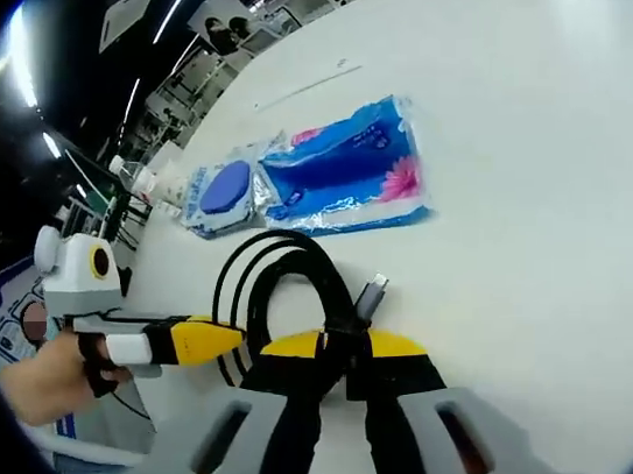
Comparing how far the spot at pixel 195,47 and the spot at pixel 279,266 are from the camera, the nearer is the spot at pixel 279,266.
Along the camera's viewing axis, the spot at pixel 392,164 is 6.1in out.
From the lens, the spot at pixel 379,246 is about 5.7in away.
Straight-line distance, the spot at pixel 442,135 to the spot at pixel 166,156: 94.0in.
